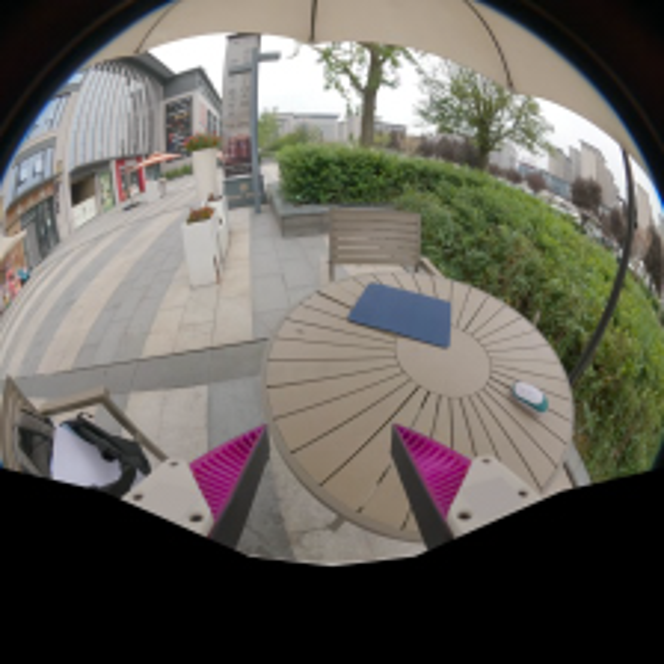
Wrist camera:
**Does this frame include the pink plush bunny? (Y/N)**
N

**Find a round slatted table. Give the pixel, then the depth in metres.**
<357, 401>, 0.5 m

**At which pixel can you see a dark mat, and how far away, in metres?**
<401, 312>, 0.7 m

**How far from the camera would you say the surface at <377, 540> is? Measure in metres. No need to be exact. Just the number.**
0.8

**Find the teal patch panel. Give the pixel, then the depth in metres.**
not in frame

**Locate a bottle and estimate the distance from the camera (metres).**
not found

